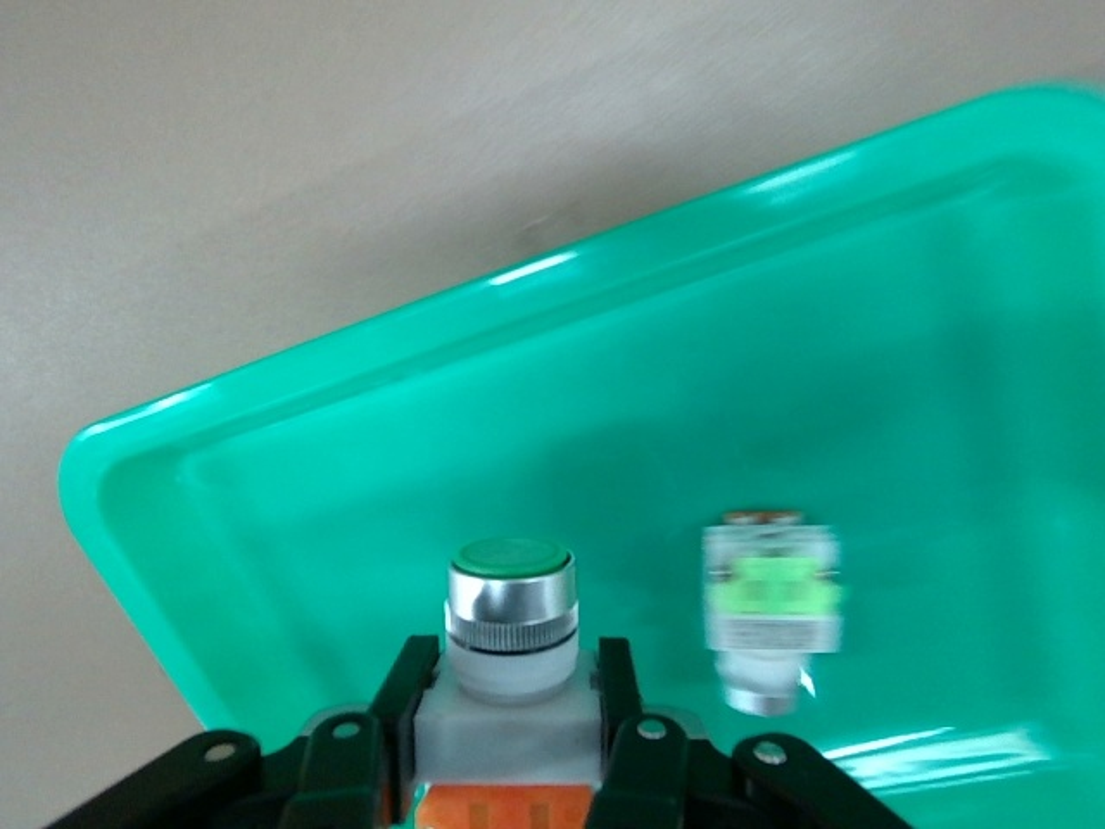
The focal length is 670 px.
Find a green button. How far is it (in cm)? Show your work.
Pixel: (496, 556)
Endpoints: (453, 559), (567, 559)
Span in the image = 567 - 453 = 114 px
True span ~ 2.5 cm
Depth = focal length * true span / span in the image = 670 * 2.5 / 114 = 14.7 cm
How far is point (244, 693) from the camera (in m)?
0.252
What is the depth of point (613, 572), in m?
0.235
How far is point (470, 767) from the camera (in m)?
0.131
